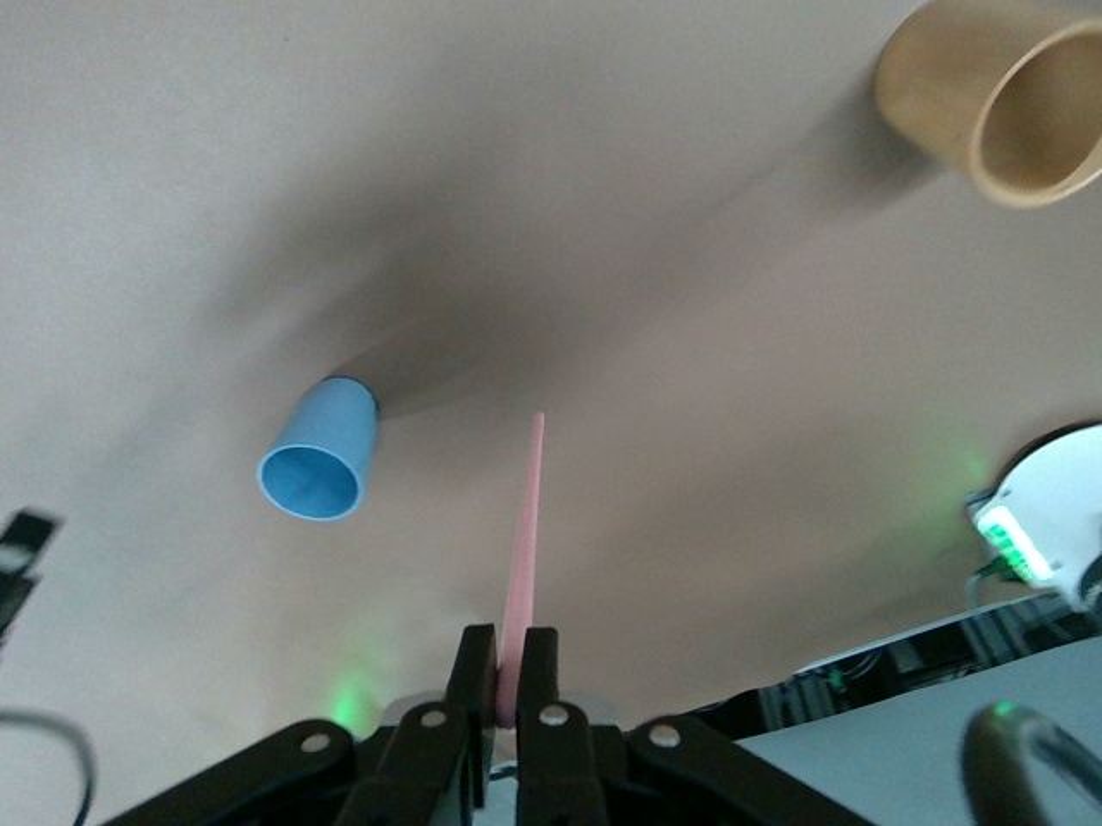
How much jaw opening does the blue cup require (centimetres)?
7.0 centimeters
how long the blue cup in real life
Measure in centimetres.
11.7 centimeters
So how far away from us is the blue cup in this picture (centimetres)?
53.2 centimeters
